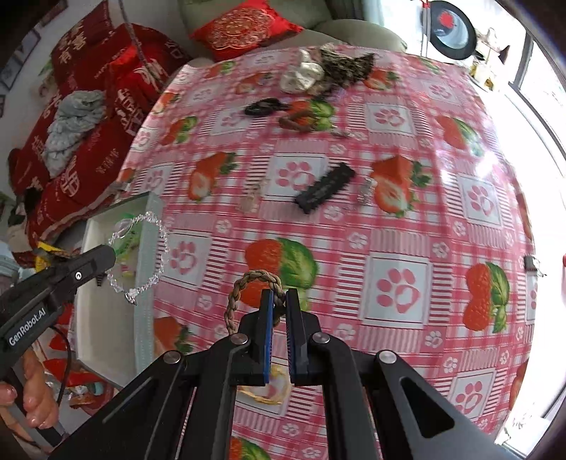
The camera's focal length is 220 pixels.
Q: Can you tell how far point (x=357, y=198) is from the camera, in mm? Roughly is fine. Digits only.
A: 230
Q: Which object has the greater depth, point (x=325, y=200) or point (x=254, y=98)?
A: point (x=254, y=98)
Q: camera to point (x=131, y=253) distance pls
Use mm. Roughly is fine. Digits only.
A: 287
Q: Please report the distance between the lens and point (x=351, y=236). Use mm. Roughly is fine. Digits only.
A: 219
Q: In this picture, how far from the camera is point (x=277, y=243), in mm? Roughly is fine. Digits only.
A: 238
